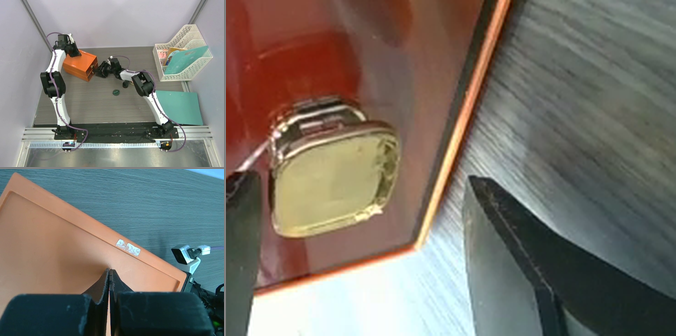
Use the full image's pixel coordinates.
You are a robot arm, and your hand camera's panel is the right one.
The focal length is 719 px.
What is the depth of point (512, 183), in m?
0.16
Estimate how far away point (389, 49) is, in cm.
13.3
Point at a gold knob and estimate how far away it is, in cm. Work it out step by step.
Pixel: (332, 174)
Opposite edges: (270, 170), (398, 163)
Apparent size = √((398 - 270)² + (170 - 163)²) = 128 px
True size ≈ 2.7 cm
Distance from the camera = focal length · true size / apparent size = 719 · 2.7 / 128 = 15.2 cm
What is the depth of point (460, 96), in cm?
15.5
